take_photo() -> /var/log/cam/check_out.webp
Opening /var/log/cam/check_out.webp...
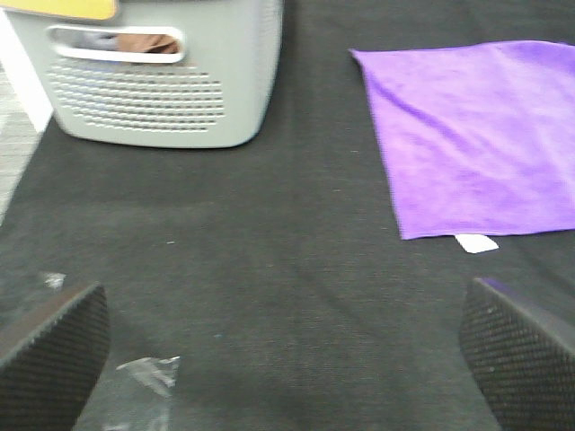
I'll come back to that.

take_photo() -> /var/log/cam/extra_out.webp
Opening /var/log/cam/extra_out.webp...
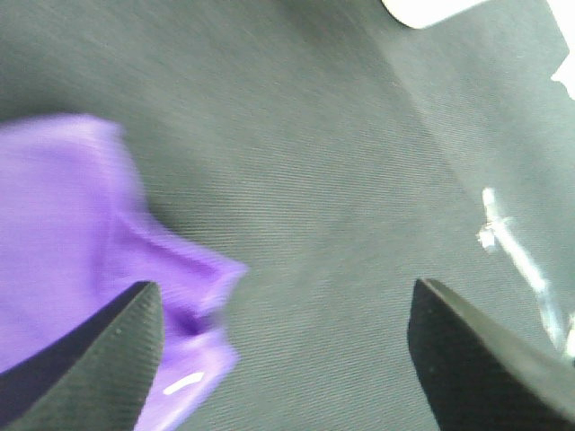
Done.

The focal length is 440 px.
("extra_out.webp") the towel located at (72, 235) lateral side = left
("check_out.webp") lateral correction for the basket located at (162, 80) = left
